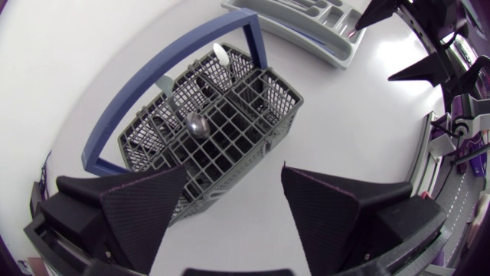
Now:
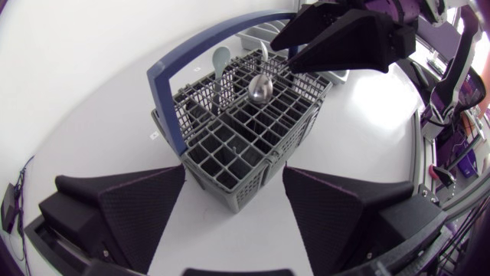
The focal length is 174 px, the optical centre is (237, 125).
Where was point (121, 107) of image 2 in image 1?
hidden
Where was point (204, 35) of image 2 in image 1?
[102, 124]
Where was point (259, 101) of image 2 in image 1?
[199, 135]
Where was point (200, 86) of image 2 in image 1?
[153, 108]
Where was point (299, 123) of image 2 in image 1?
[241, 165]
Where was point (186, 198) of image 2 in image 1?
hidden
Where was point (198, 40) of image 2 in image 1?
[98, 132]
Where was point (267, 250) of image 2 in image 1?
[229, 246]
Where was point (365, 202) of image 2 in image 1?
on the gripper
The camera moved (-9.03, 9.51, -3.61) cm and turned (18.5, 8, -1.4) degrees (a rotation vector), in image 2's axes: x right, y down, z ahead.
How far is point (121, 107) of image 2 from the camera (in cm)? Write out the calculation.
In image 1: hidden, so can't triangulate
Depth by eye ≈ 38.9 cm
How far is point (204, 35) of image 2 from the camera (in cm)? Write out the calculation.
In image 1: (102, 124)
Lens distortion: too large to triangulate
Depth by eye ≈ 11.8 cm
